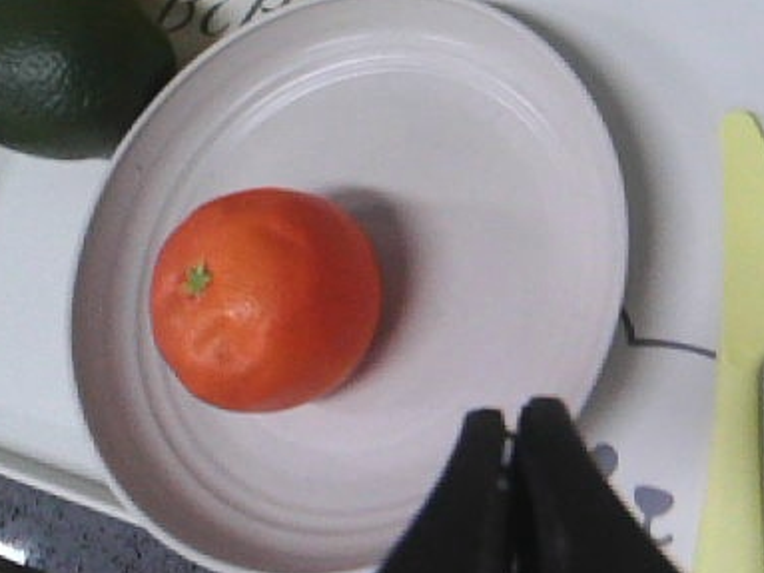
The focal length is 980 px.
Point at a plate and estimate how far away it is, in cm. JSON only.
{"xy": [407, 104], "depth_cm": 35.2}
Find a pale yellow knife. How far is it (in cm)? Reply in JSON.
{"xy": [763, 268], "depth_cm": 29.3}
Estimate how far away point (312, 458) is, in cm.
32.2
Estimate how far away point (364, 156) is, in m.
0.351
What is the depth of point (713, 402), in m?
0.289
